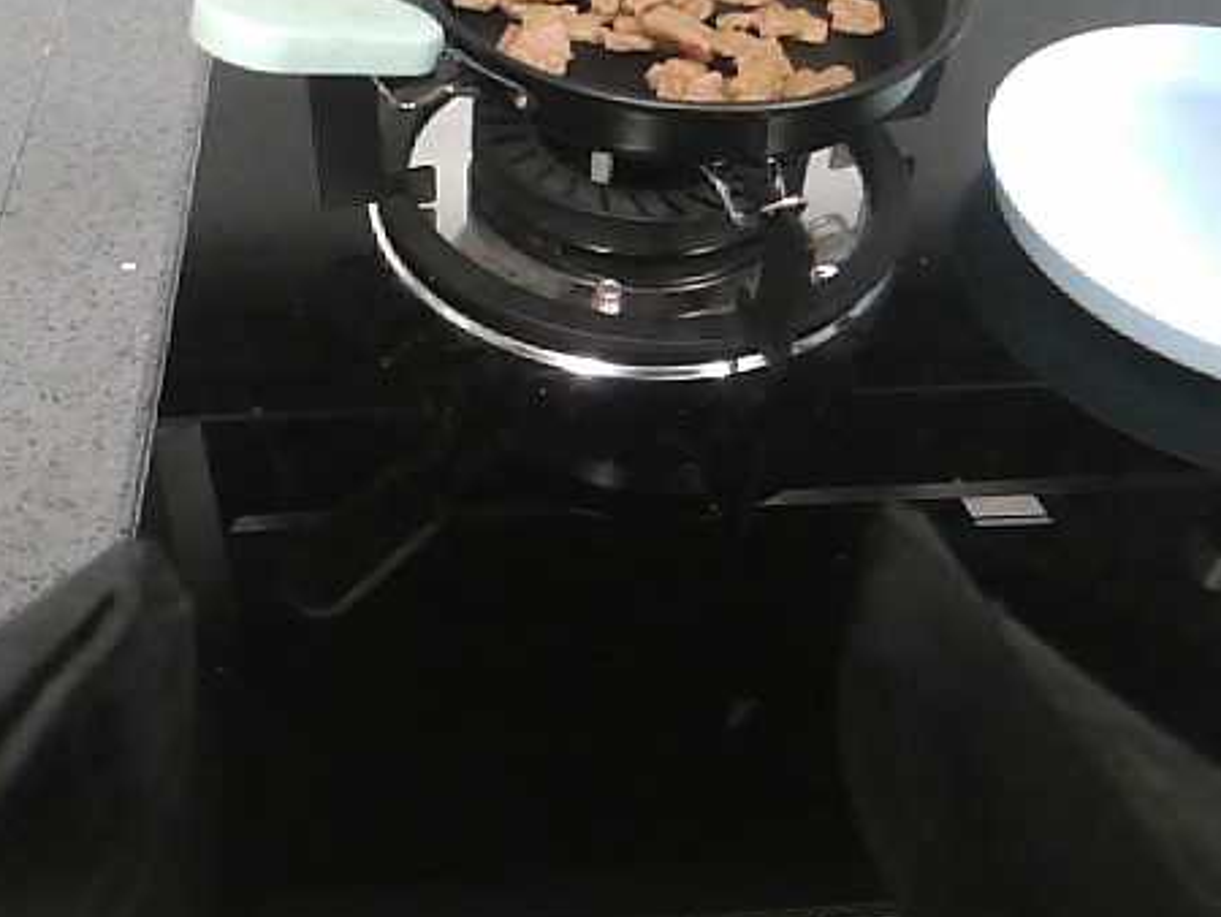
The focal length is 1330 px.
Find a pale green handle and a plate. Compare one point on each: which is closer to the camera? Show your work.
Pale green handle: at (250, 25), depth ≈ 29.8 cm
Plate: at (1208, 183), depth ≈ 46.8 cm
Compare the depths: 29.8 < 46.8
Answer: pale green handle
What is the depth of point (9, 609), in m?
0.330
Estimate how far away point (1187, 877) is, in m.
0.073
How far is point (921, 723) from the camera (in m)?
0.101
